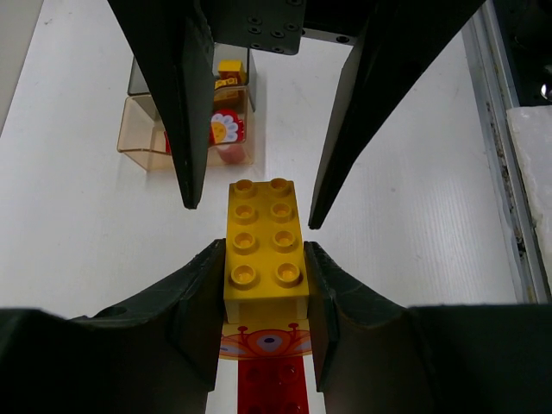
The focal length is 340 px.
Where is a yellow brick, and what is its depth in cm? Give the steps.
Pixel: (265, 271)
Edge pixels: (226, 252), (302, 248)
Size in pixels = √((302 - 226)² + (252 - 248)²) = 76 px
Actual size ≈ 3.1 cm
Distance = focal length · actual size / size in pixels = 340 · 3.1 / 76 = 13.9 cm
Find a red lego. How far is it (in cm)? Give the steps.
Pixel: (271, 383)
Edge pixels: (238, 385), (305, 385)
Size in pixels = 305 - 238 = 67 px
Actual size ≈ 2.9 cm
Distance = focal length · actual size / size in pixels = 340 · 2.9 / 67 = 14.7 cm
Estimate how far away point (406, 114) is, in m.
0.441
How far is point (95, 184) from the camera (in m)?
0.462
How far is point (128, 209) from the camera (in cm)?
44.4
